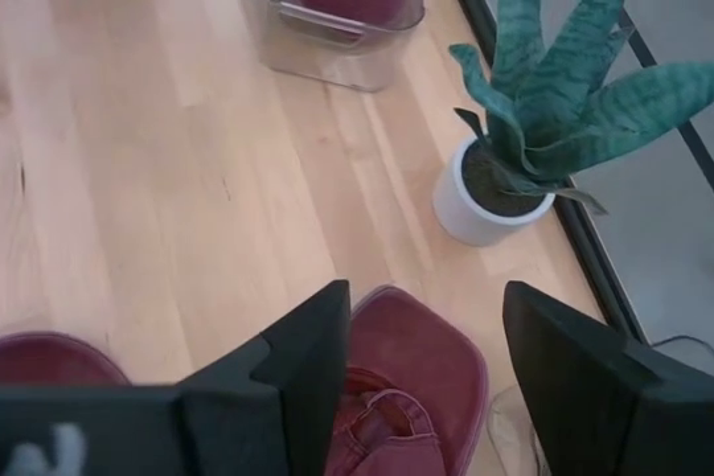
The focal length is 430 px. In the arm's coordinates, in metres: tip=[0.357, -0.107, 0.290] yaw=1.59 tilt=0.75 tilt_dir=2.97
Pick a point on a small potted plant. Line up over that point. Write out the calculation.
Small potted plant: pixel (492, 198)
Where the gripper would land: (341, 376)
Offset right in the picture ≈ 0.118 m
Offset up in the picture ≈ 0.142 m
Picture right, in the arm's axes = (cos(yaw), sin(yaw)) = (cos(1.59), sin(1.59)) = (-0.019, 1.000)
Picture up, in the arm's axes = (-sin(yaw), cos(yaw)) = (-1.000, -0.019)
Move = offset right × picture right + offset up × picture up = 0.118 × (-0.019, 1.000) + 0.142 × (-1.000, -0.019) = (-0.144, 0.115) m
New position = tip + move = (0.357, -0.107) + (-0.144, 0.115) = (0.213, 0.008) m
Distance to move = √((-0.144)² + 0.115²) = 0.184 m
Lined up already (within 0.02 m)? 0.184 ≥ 0.02, so no
